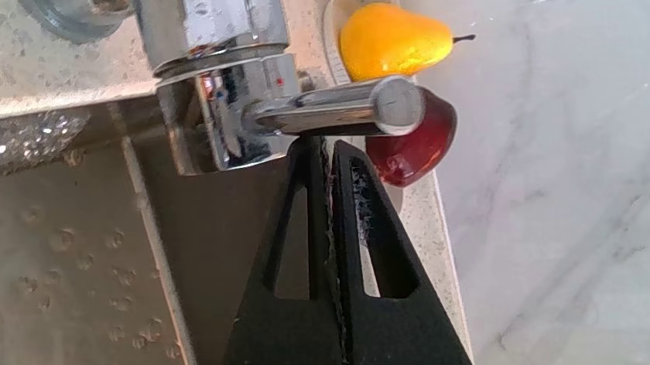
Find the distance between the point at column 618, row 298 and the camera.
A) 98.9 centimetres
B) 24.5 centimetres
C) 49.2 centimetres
C
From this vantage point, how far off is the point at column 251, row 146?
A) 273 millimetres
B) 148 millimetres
B
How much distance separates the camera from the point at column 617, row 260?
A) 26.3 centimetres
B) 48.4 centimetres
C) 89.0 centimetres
B
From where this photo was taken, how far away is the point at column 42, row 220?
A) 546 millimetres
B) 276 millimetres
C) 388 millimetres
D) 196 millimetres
C
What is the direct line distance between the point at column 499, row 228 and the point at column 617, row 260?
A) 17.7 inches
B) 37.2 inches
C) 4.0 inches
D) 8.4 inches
C
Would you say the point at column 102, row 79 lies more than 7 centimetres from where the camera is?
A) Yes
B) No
A
